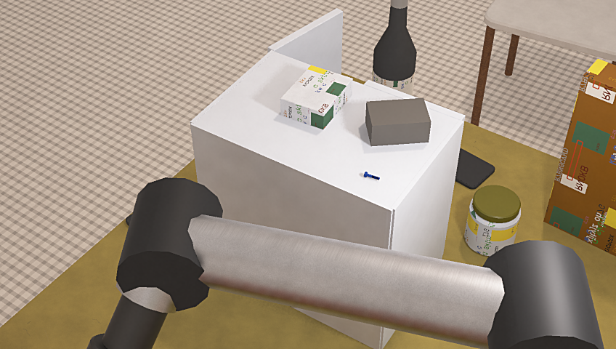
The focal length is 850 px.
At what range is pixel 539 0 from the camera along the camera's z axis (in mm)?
2622

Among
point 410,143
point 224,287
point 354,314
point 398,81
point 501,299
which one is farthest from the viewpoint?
point 398,81

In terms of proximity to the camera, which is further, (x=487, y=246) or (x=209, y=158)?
(x=487, y=246)

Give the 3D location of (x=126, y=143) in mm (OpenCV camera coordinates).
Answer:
(-607, -103, 2840)

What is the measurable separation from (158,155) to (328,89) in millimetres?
1685

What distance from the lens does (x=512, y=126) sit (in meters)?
2.896

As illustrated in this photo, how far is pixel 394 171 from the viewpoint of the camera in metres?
1.114

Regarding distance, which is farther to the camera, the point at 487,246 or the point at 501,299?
the point at 487,246

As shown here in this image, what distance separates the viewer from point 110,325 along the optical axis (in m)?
1.013

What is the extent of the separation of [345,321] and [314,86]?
1.157ft

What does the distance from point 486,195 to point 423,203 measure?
244 mm

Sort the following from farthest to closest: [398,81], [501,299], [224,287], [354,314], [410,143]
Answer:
[398,81] > [410,143] > [224,287] > [354,314] > [501,299]

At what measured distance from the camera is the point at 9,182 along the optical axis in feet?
8.881

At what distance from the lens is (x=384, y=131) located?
1135 mm

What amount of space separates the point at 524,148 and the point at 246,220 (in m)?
0.615

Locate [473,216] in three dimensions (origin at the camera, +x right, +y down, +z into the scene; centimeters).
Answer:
(26.6, 6.7, 136.5)

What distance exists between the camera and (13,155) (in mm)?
2797

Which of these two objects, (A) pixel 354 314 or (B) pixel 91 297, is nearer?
(A) pixel 354 314

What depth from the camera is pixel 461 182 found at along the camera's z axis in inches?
59.90

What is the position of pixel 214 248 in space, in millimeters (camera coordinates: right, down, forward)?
(-104, 82, 947)

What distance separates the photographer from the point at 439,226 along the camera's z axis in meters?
1.294

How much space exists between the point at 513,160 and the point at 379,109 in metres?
0.512

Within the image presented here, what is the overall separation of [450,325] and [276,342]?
1.577 feet
